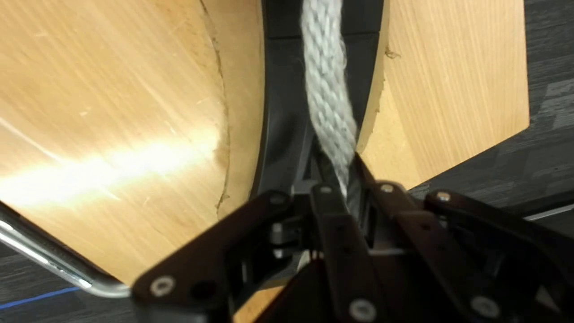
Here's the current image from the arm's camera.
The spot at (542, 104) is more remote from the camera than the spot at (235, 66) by 49 inches.
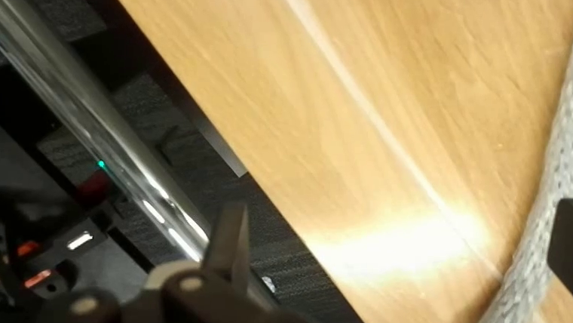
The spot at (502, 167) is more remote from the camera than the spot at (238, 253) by 4 inches.
